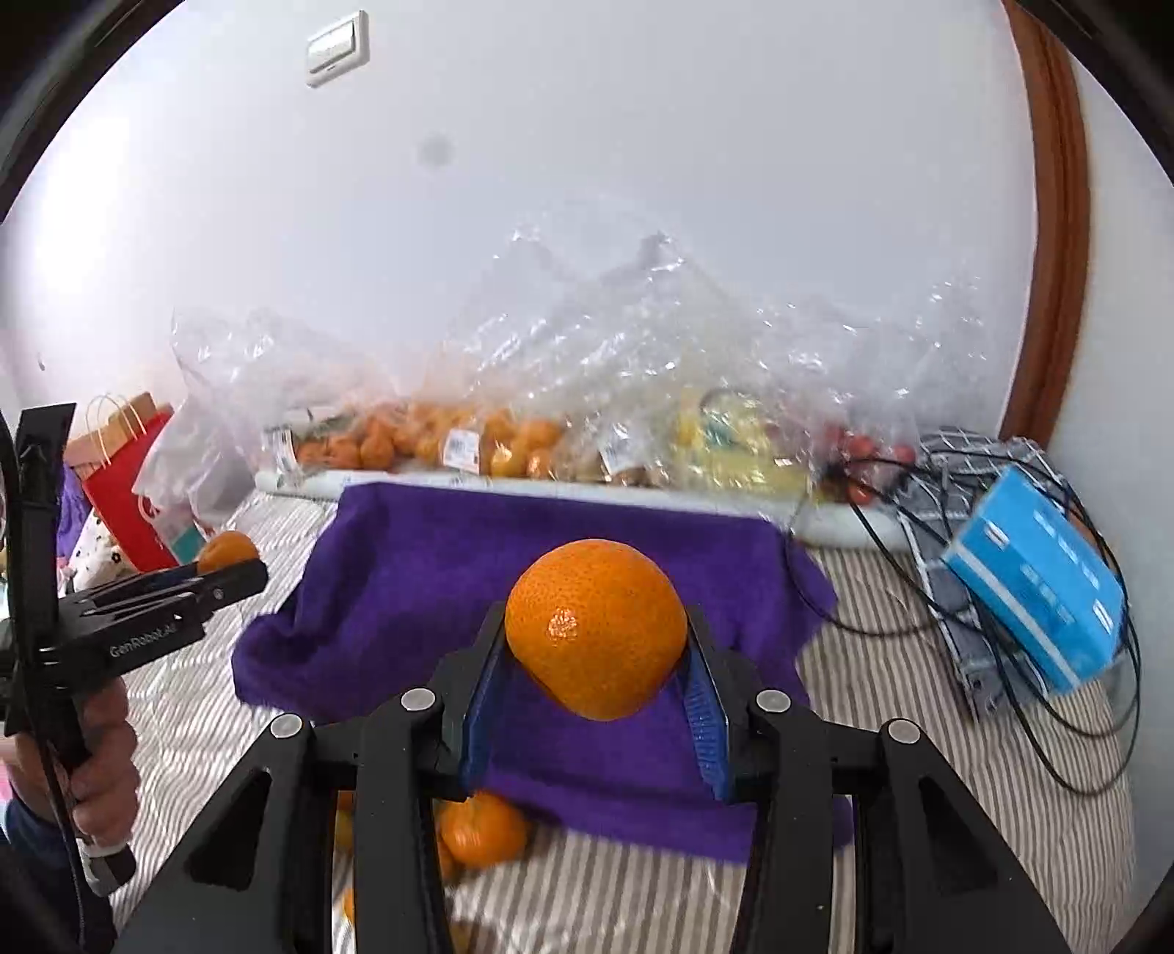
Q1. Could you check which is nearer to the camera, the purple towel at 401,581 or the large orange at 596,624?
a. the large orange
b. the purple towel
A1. a. the large orange

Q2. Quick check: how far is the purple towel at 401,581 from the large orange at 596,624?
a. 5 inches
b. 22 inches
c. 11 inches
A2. c. 11 inches

